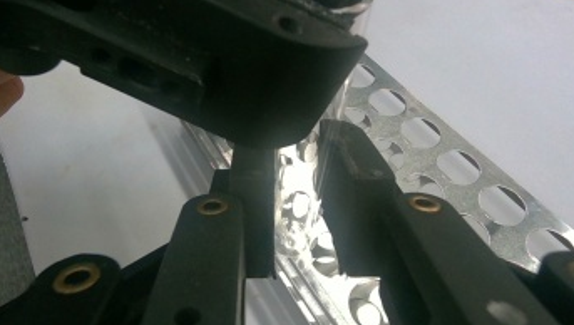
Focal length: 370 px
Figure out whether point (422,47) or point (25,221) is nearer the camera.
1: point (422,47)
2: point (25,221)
2
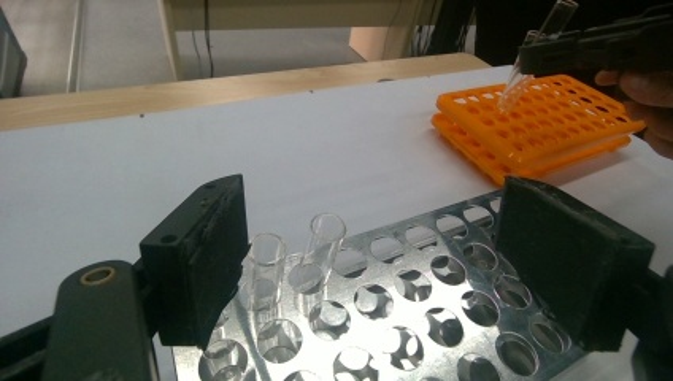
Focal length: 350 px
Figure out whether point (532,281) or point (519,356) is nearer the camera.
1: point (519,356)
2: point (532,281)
2
